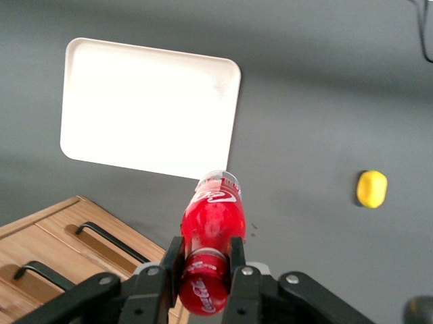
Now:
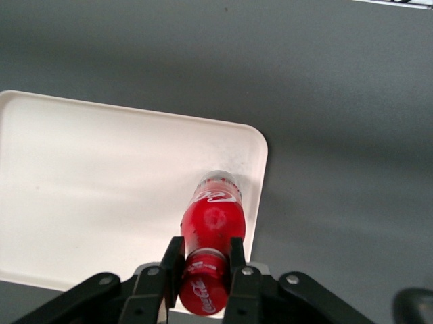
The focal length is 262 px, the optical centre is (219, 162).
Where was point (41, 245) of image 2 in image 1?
[99, 138]
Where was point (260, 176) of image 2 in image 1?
[236, 92]
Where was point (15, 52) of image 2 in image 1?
[83, 13]
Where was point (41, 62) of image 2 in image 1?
[99, 19]
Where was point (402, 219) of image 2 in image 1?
[323, 120]
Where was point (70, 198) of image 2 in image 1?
[117, 107]
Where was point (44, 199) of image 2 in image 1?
[101, 108]
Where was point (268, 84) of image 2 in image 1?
[241, 33]
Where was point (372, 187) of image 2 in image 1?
[305, 99]
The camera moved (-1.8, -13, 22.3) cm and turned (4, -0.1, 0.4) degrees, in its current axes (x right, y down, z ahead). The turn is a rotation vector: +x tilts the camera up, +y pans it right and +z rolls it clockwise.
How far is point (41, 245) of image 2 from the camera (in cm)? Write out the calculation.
Same point in image 1: (99, 138)
Lens distortion: small
With the camera's turn undone = (99, 138) rotated by (-4, 0.1, -0.4) degrees = (100, 157)
Parallax in y = 157 - 245 = -88 px
Pixels from centre = 157 - 162 = -5 px
Depth = (focal length * move down - pixels from centre * move ahead) / parallax = (262 * (-13) - (-5) * 22.3) / (-88) = (-3406 - (-111.5)) / (-88) = -3294.5 / (-88) = 37.4 cm
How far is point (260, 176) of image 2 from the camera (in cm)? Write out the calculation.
Same point in image 1: (236, 92)
Lens distortion: small
With the camera's turn undone = (236, 92) rotated by (-4, 0.1, -0.4) degrees = (236, 111)
Parallax in y = 111 - 176 = -65 px
Pixels from centre = 111 - 162 = -51 px
Depth = (focal length * move down - pixels from centre * move ahead) / parallax = (262 * (-13) - (-51) * 22.3) / (-65) = (-3406 - (-1137.3)) / (-65) = -2268.7 / (-65) = 34.9 cm
